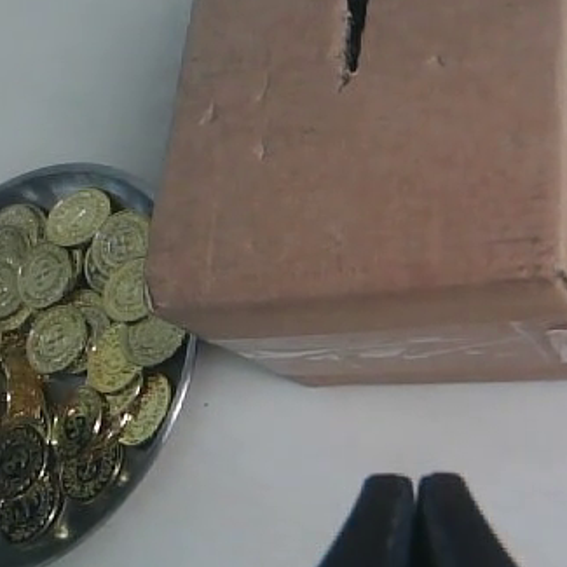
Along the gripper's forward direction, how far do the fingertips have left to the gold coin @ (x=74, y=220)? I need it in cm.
About 32.0 cm

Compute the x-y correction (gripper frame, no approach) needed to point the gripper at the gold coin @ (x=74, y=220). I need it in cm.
16.4 cm left, 4.2 cm down

